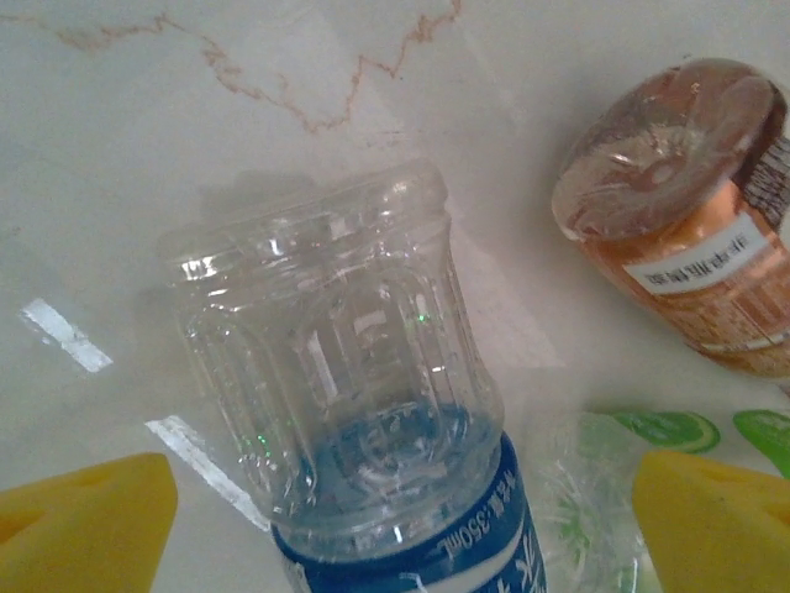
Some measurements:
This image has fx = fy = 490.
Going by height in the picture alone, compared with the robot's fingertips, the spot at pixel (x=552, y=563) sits lower.
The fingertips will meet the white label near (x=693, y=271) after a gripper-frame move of 6 cm right, 3 cm up and 3 cm forward.
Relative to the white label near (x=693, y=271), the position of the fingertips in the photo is lower.
